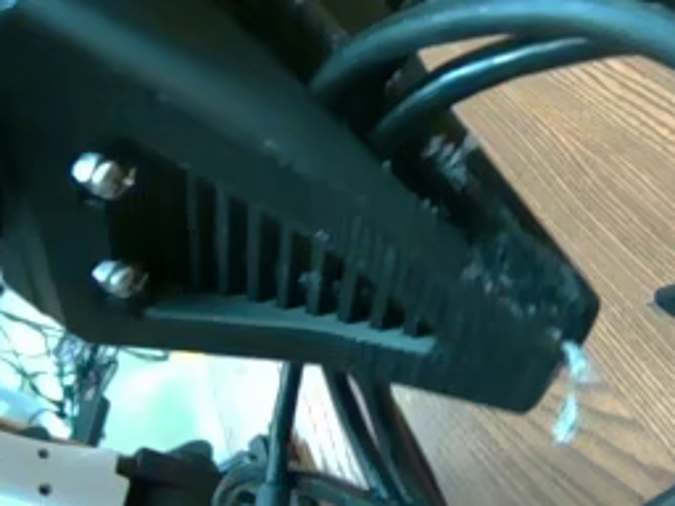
The z-distance from the camera to pixel (444, 454) is 528 mm.
Comparing pixel (581, 254) and pixel (43, 209), the smaller distance from the camera belongs to pixel (43, 209).
Looking through the camera, pixel (325, 151) is about 98 mm away.
